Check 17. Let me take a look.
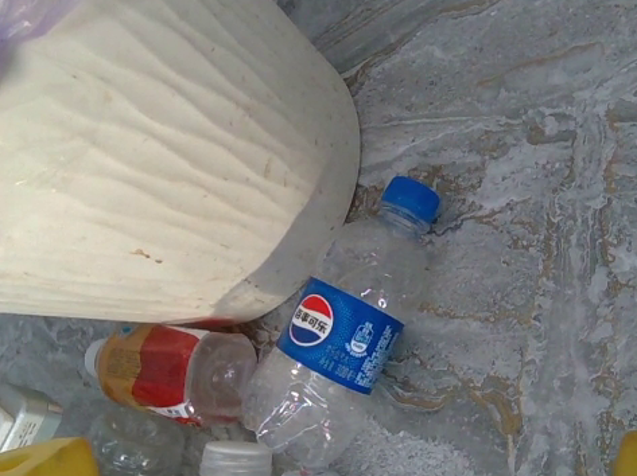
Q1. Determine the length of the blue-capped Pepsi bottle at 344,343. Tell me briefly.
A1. About 0.152 m, I think.

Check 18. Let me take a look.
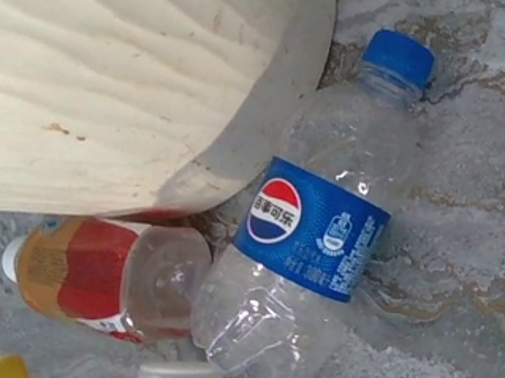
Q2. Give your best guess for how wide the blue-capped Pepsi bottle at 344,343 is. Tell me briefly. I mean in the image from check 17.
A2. Looks like 0.052 m.

